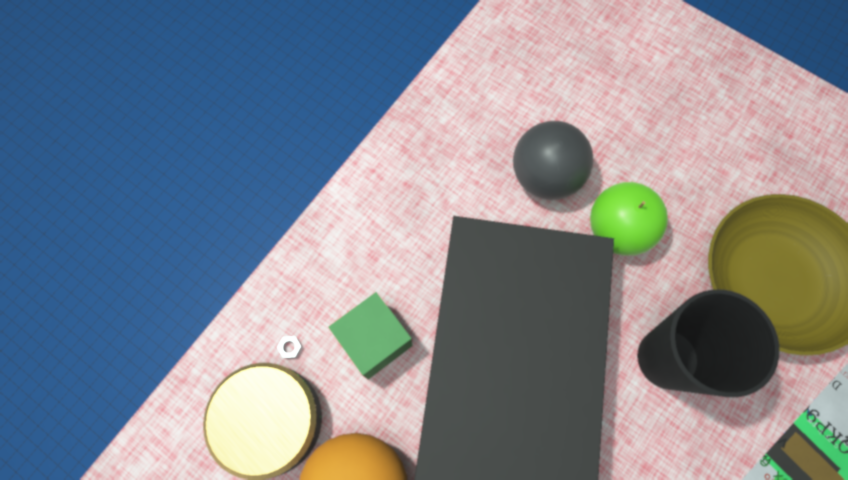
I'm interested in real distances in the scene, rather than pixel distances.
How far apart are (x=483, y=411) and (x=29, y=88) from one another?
1.460 meters

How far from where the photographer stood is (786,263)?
521 mm

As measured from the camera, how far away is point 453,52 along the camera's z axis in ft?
1.932

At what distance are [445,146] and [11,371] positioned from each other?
45.12 inches

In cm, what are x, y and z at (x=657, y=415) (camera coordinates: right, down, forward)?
(18.6, 14.0, 49.0)

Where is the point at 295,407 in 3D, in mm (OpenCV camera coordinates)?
(-96, 125, 460)

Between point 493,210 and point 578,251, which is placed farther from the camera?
point 493,210

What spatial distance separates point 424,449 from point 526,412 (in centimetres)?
7.7

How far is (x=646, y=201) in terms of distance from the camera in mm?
484

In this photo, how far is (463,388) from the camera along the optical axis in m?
0.443

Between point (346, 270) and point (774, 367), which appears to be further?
point (346, 270)

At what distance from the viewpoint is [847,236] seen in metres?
0.506

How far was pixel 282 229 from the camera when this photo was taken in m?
1.325

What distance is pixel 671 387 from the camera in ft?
1.511

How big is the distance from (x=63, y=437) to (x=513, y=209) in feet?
3.629

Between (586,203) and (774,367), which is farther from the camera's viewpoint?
(586,203)

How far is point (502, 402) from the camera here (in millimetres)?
440
